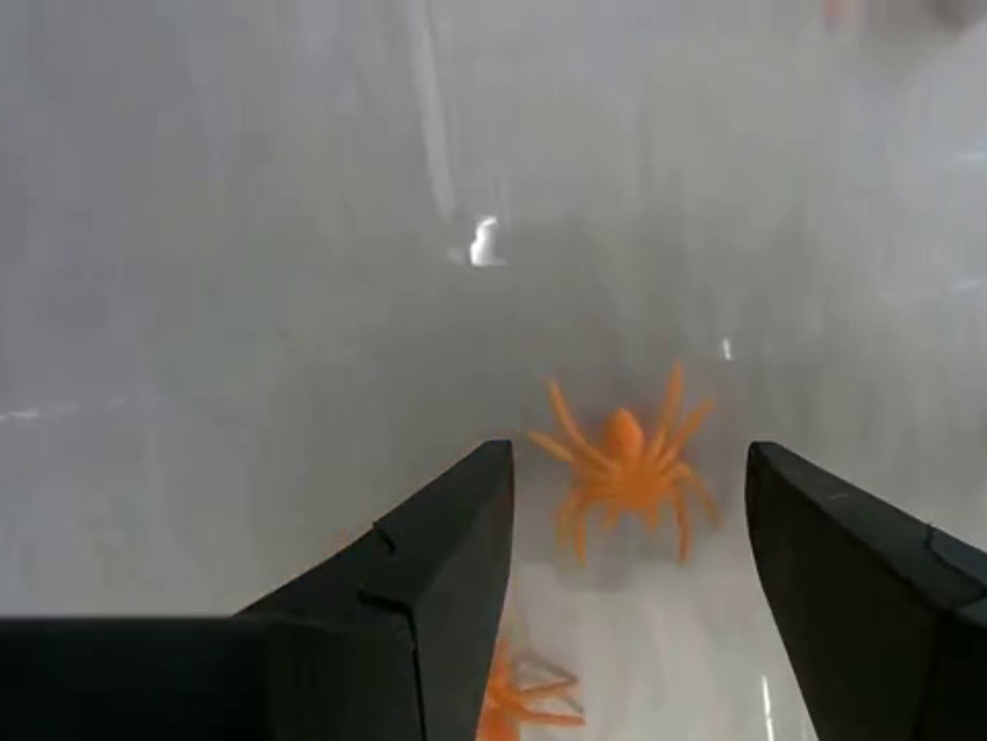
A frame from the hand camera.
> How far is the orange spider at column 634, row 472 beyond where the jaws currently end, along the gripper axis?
Approximately 0.006 m.
